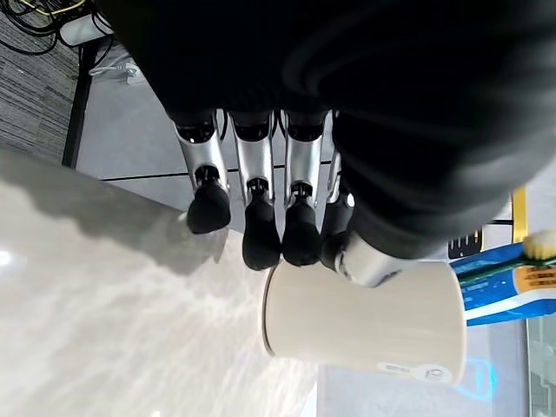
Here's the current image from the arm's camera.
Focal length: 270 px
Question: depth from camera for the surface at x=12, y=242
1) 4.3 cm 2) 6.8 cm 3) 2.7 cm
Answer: 2)

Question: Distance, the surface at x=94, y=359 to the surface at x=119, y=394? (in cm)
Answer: 1.9 cm

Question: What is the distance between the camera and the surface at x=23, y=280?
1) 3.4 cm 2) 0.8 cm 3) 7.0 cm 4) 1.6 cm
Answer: 3)

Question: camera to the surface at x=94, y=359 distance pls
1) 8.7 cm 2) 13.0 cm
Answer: 1)

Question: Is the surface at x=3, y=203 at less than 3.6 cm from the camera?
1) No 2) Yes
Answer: 1)

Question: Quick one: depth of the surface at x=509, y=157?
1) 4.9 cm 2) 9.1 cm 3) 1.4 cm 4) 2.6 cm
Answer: 1)

